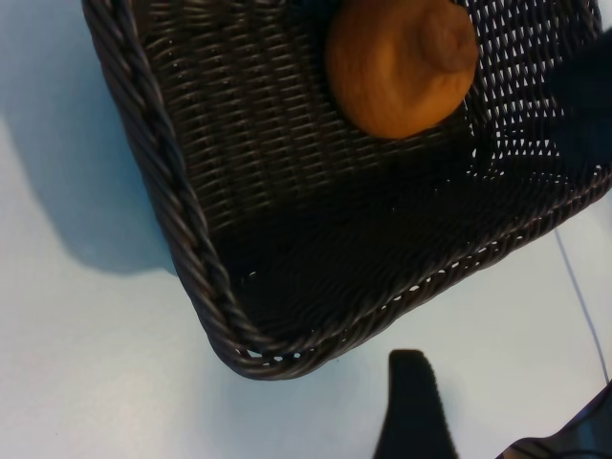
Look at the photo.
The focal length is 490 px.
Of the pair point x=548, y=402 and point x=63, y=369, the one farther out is point x=548, y=402.
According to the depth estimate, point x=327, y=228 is 0.30 m from the camera.
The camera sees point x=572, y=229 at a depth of 0.46 m.
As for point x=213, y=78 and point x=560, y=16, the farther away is point x=560, y=16.
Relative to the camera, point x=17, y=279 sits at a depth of 0.24 m.
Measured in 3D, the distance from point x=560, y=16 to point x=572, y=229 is 0.22 m.
